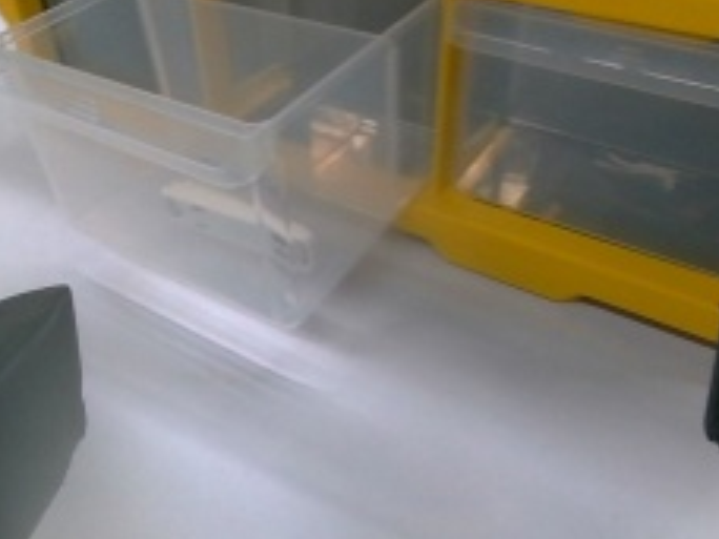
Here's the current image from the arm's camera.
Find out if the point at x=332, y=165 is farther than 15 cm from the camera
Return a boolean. true
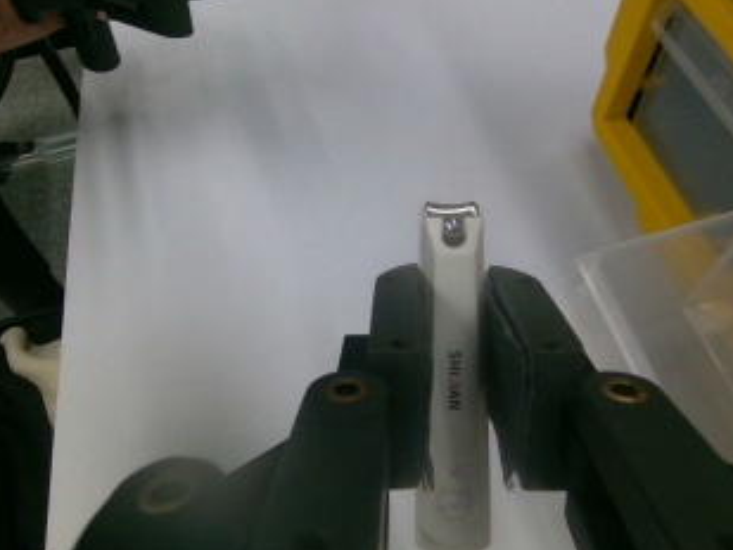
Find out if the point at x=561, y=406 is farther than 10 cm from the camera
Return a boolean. false
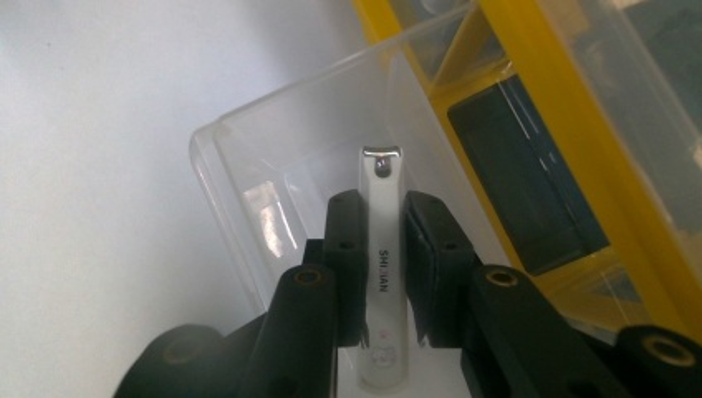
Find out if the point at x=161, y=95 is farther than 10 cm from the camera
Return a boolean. true
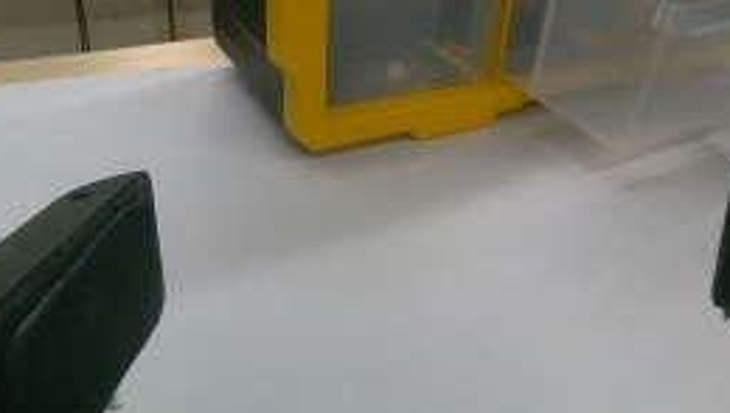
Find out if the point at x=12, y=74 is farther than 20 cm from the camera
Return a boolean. true
